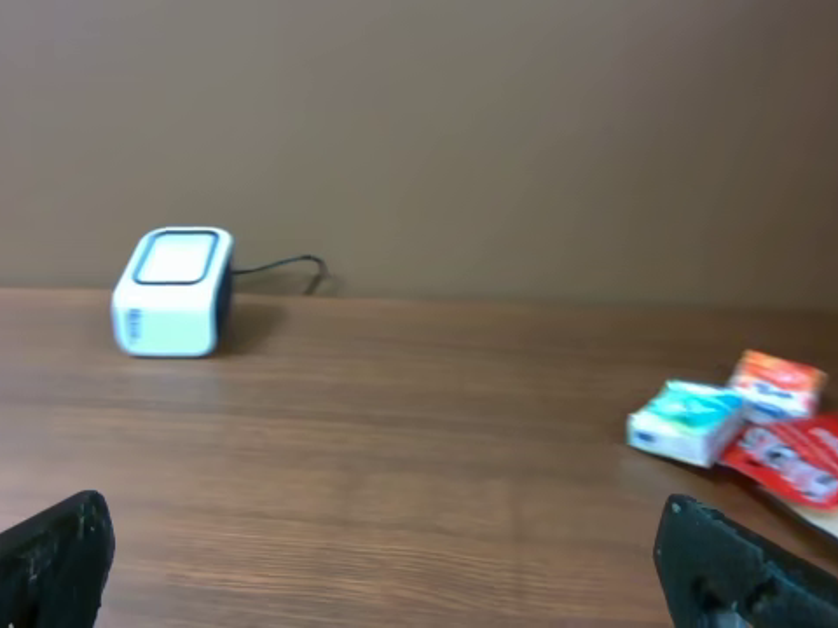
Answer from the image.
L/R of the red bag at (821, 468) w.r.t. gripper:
Right
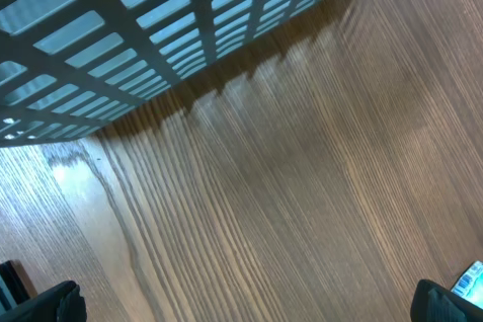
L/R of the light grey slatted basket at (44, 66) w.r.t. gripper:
Left
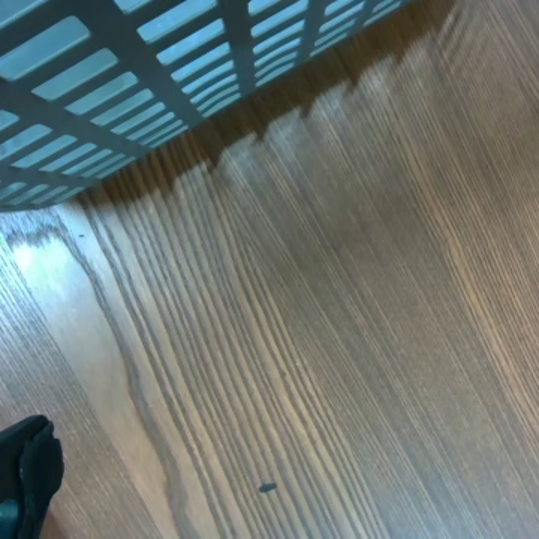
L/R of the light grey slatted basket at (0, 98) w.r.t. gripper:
Left
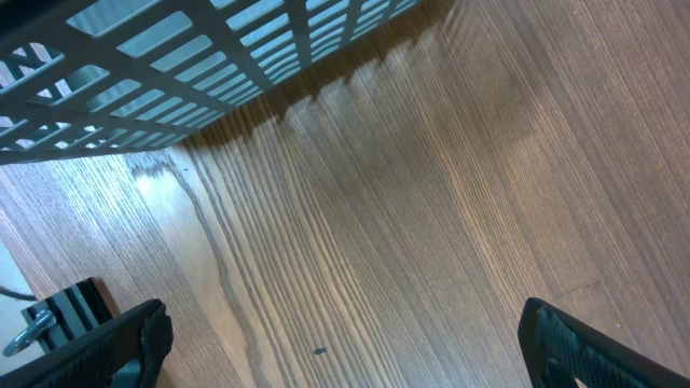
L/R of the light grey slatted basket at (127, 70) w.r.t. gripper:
Left
